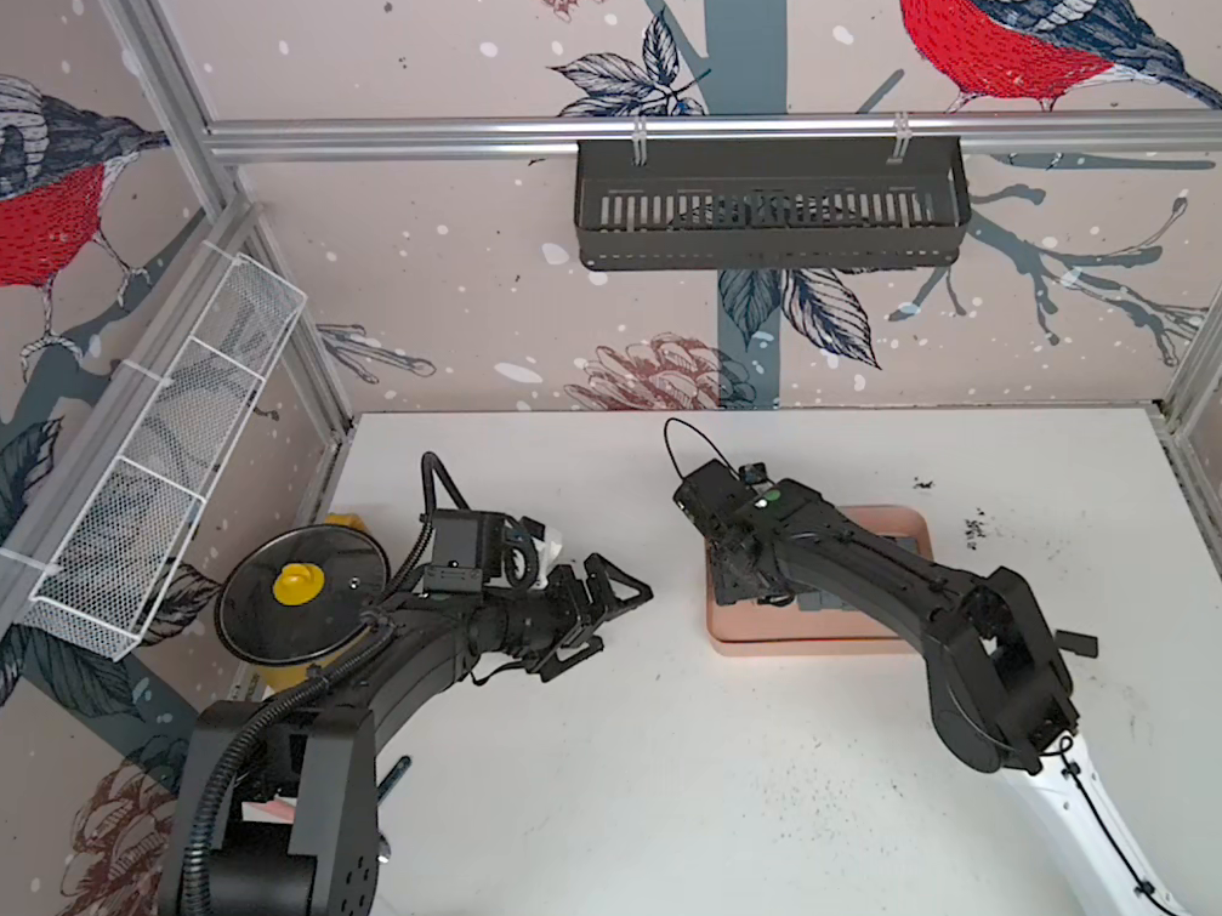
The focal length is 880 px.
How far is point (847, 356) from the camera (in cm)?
122.3
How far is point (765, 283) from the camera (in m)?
1.124
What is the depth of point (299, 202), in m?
1.014
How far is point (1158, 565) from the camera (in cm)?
106.5
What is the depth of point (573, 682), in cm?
89.3
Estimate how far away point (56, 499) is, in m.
0.690
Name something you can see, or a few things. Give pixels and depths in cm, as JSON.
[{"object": "black eraser", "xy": [1073, 642], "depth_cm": 100.2}, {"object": "pink plastic storage tray", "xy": [769, 627], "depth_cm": 100.2}, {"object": "black hanging wire basket", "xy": [675, 211], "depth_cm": 107.6}, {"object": "yellow electric cooking pot", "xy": [293, 598], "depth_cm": 88.5}, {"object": "white wire mesh shelf", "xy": [111, 578], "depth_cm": 80.2}]
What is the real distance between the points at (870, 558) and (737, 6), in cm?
57.5
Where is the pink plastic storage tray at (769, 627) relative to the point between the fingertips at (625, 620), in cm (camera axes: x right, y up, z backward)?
15.5, -2.3, -9.7
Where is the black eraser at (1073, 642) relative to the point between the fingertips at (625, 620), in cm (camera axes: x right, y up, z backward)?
49.9, -3.9, -9.7
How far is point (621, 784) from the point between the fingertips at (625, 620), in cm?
16.5
